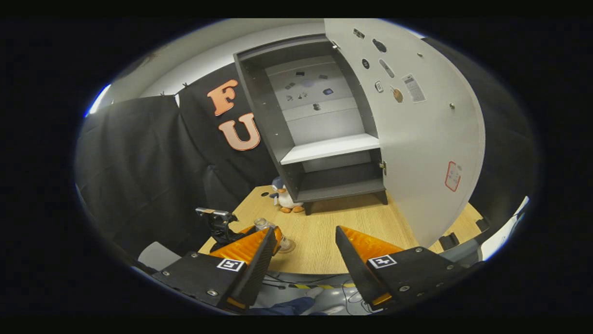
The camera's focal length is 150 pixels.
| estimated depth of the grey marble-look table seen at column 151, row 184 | Can't see any grey marble-look table |
